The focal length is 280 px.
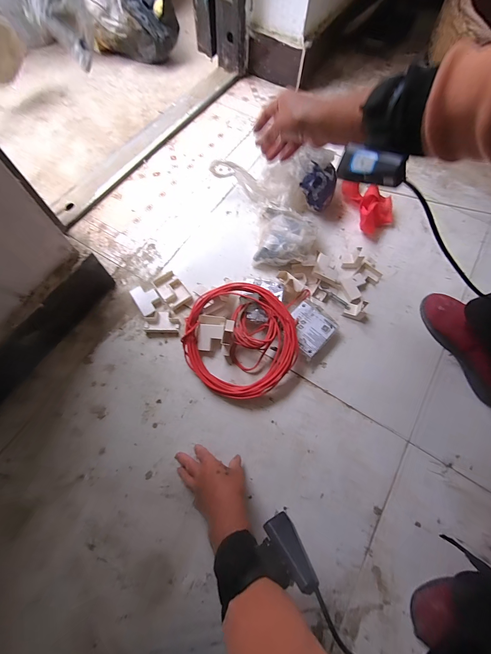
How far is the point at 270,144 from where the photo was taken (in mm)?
405

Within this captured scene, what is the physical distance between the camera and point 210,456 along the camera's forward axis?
0.43m

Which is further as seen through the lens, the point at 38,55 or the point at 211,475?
the point at 38,55

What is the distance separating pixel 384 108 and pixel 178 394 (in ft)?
1.59

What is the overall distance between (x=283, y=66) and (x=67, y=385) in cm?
99.9

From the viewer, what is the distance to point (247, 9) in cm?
70.8

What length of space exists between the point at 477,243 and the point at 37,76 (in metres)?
1.44

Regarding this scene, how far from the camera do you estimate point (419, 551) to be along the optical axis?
0.42m

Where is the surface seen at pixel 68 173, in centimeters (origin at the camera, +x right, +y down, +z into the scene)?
(-52.4, -45.7, 81.6)

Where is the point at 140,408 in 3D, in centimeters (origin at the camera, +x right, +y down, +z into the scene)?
(-18.8, 14.6, 49.2)

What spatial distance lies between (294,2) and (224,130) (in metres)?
0.32

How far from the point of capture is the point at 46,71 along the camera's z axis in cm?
94.8

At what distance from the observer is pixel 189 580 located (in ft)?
1.33

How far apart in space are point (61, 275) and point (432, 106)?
0.53m

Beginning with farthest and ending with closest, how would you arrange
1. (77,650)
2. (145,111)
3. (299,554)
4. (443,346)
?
(145,111) > (443,346) > (77,650) > (299,554)

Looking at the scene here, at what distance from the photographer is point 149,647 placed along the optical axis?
0.37 metres

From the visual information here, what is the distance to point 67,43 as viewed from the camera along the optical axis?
0.65 metres

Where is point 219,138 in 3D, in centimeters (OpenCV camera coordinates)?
(-7.0, -50.9, 74.1)

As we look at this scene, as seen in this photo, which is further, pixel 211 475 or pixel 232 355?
pixel 232 355

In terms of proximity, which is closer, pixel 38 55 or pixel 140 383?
pixel 140 383

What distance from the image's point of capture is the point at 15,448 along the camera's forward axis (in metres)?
0.46

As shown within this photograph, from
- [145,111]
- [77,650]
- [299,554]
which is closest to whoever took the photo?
[299,554]

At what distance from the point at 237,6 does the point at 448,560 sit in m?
1.24
